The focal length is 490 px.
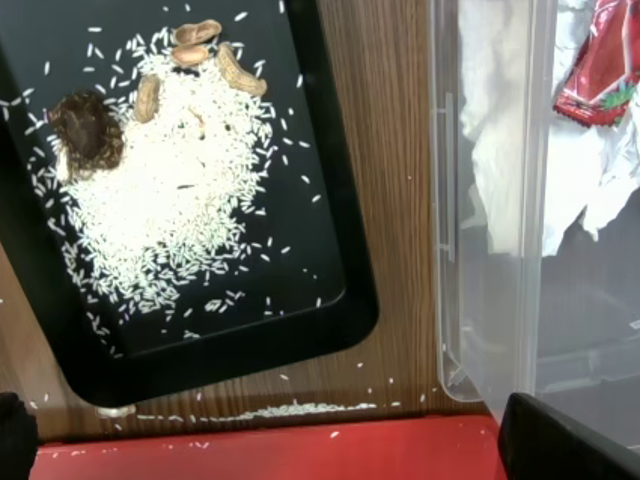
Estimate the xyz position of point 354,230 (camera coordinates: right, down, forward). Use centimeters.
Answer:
(2.0, -0.5, 30.3)

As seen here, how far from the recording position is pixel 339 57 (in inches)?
10.95

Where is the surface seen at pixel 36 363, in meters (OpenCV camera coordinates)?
(-0.188, 0.082, 0.305)

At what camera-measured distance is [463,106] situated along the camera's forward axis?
0.290 m

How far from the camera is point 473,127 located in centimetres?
28.8

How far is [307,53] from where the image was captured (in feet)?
0.884

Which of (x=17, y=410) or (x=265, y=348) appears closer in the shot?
(x=17, y=410)

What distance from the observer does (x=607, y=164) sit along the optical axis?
0.969 feet

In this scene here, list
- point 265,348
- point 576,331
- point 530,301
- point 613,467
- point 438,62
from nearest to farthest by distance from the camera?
point 613,467 < point 530,301 < point 438,62 < point 265,348 < point 576,331

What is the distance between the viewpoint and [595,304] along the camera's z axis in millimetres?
355

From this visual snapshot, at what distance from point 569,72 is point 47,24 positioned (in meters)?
0.277

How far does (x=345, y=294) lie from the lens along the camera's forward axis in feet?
1.055

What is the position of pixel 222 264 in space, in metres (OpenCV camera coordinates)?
(-0.062, 0.015, 0.302)

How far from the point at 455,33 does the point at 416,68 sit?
0.089 feet

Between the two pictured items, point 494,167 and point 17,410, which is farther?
point 494,167

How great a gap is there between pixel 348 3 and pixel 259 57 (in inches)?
2.21

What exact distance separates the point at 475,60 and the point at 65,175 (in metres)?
0.240

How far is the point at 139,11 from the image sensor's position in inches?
9.88

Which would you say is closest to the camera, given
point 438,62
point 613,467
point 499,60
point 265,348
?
point 613,467

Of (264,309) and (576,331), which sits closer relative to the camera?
(264,309)

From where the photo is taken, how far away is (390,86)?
28.6 cm

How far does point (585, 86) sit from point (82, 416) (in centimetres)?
36.9

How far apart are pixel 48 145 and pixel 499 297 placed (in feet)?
0.875
